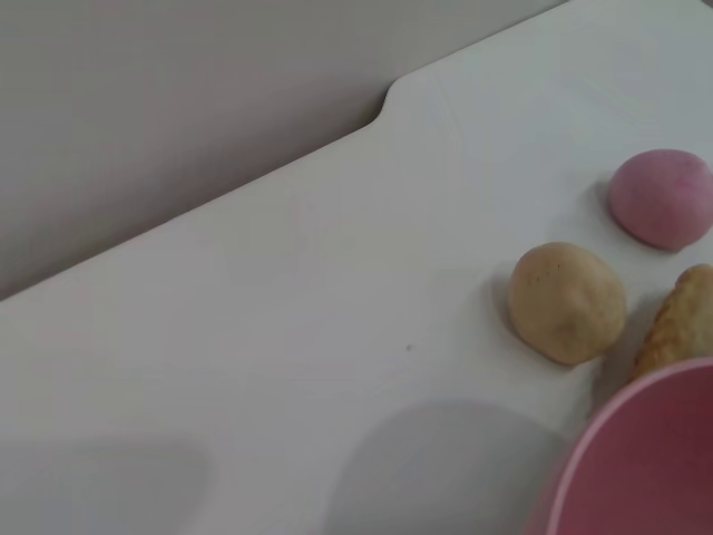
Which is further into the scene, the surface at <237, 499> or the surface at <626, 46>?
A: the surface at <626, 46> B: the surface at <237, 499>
A
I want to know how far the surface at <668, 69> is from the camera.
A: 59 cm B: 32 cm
A
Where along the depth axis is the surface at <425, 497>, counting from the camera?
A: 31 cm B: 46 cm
A
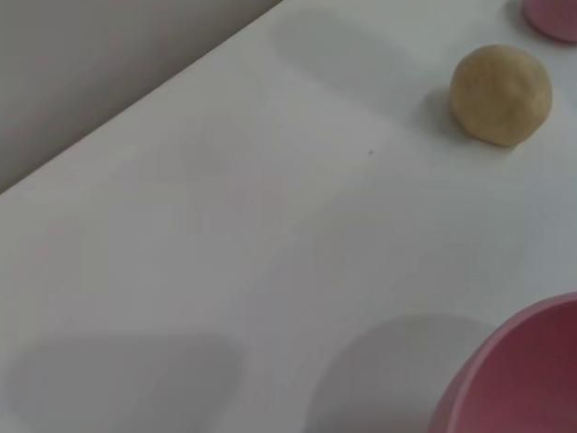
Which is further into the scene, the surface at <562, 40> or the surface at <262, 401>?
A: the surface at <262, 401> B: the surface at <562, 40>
B
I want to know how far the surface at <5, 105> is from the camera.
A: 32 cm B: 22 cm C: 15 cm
A
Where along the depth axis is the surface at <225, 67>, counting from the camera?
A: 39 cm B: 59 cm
A
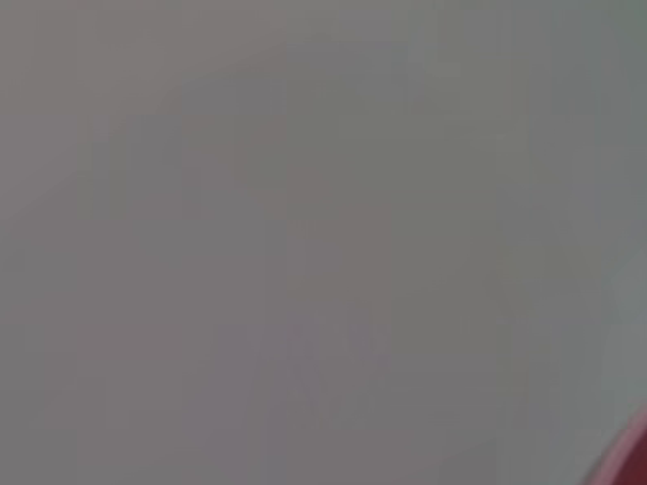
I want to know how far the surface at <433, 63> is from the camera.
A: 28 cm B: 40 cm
B
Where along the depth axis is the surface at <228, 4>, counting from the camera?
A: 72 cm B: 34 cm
B
